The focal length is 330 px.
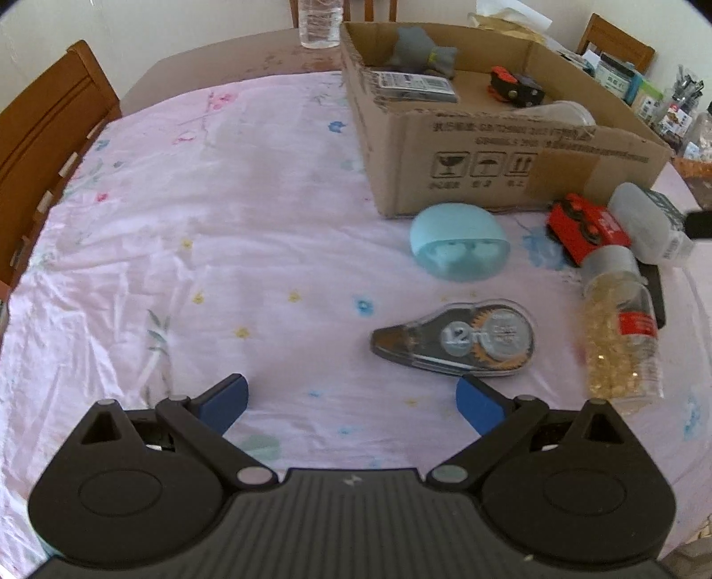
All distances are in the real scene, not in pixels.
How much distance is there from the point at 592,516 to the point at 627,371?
0.117 meters

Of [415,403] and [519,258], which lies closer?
[415,403]

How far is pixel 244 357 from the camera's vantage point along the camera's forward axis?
15.9cm

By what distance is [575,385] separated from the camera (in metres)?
0.148

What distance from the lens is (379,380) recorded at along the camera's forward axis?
154mm

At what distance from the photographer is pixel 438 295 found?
0.580 feet

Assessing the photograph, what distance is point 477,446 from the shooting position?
0.069 m

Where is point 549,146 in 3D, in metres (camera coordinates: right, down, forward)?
(0.117, -0.091, 0.157)

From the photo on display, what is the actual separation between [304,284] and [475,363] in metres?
0.097

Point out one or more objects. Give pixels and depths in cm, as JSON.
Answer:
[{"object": "pink floral cloth", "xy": [200, 223], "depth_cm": 19.9}, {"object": "correction tape dispenser", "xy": [459, 341], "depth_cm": 14.6}, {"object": "light blue case", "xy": [459, 247], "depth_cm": 17.0}, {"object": "red toy car", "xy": [588, 225], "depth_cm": 16.9}]

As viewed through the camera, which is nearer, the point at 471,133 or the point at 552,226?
the point at 471,133

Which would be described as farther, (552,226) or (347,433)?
(552,226)

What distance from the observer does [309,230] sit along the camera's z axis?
19.7cm

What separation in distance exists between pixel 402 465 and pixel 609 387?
110mm

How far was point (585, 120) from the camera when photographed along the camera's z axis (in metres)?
0.177

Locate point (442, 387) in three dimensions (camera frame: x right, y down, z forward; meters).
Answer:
(0.043, 0.042, 0.152)

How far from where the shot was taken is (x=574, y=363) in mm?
155

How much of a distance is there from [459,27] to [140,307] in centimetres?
41.5
